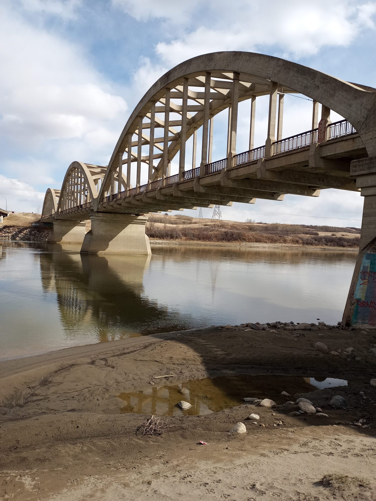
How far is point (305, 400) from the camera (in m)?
6.395
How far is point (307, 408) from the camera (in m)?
5.902
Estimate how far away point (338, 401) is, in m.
6.270
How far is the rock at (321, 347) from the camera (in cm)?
883.6
